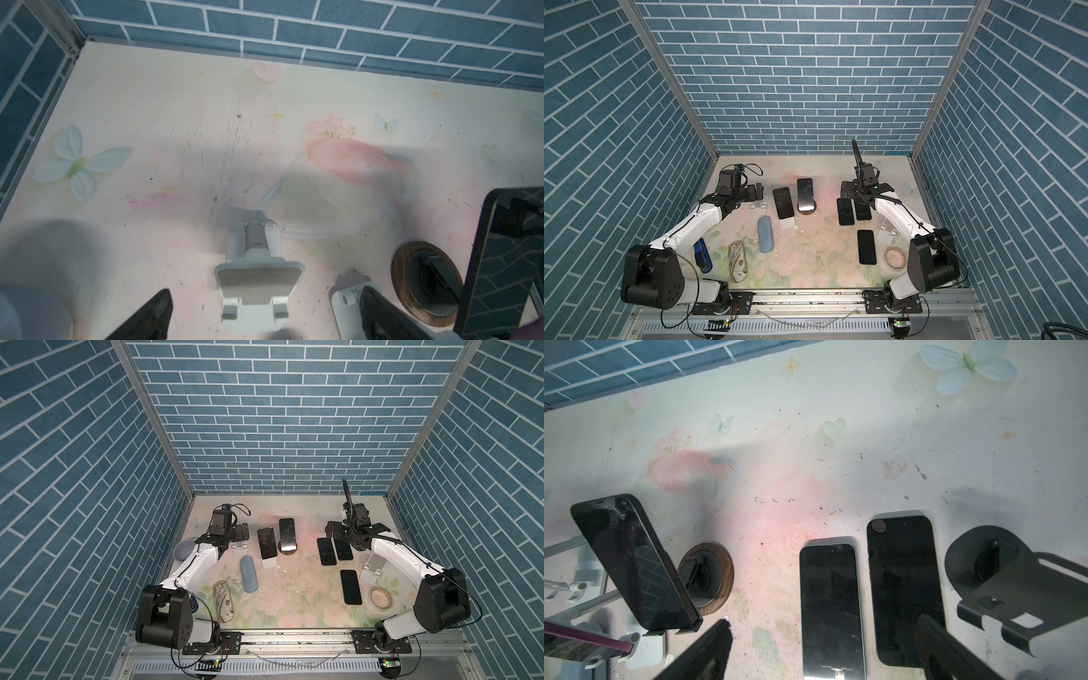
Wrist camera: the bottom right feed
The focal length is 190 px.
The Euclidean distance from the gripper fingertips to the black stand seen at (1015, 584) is 158 mm.
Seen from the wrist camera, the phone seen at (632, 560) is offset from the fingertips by 185 mm to the left.
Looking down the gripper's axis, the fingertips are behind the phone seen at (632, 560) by 92 mm.
